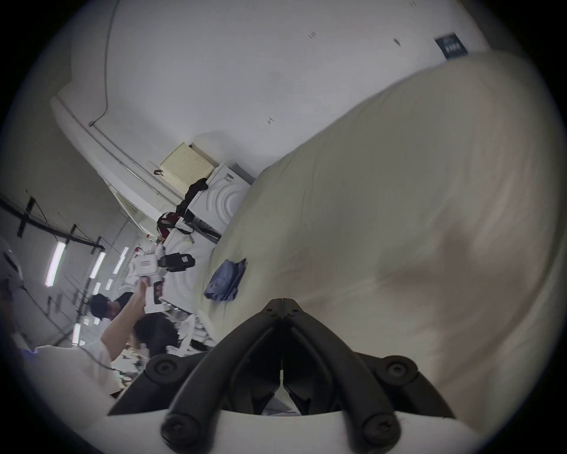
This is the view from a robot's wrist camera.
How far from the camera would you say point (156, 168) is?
Around 170.0 cm.
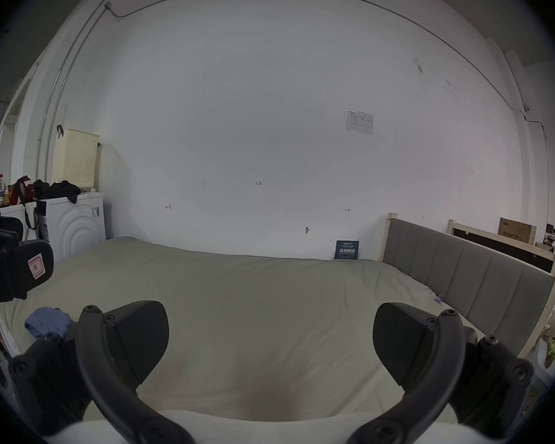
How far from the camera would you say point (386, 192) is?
Around 119.1 cm.
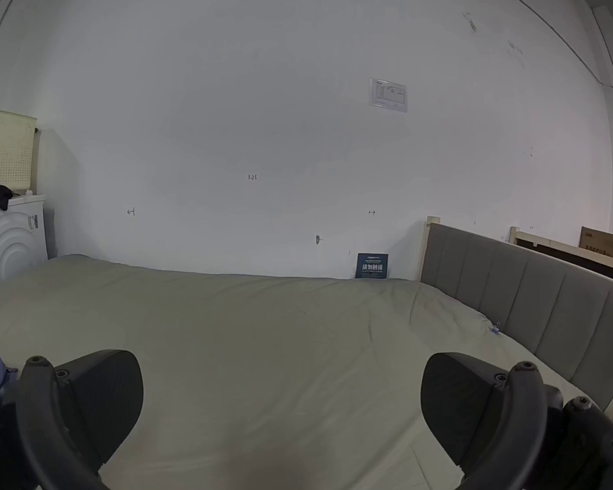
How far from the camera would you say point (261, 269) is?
Around 123.4 cm.
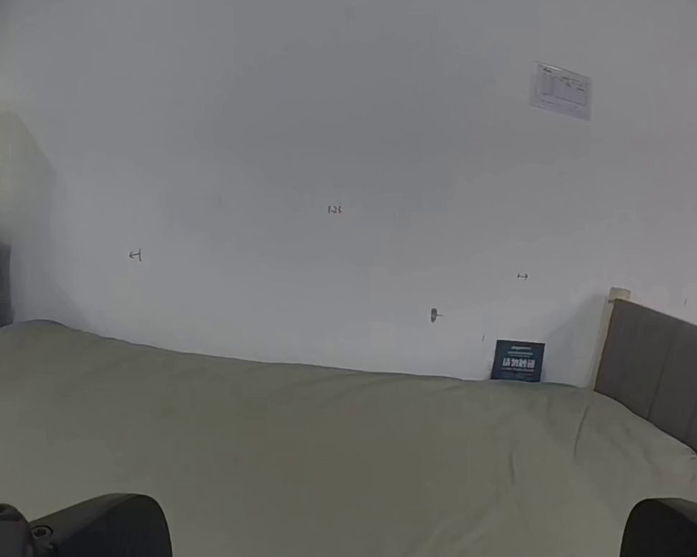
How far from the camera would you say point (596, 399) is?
Around 101.0 cm.
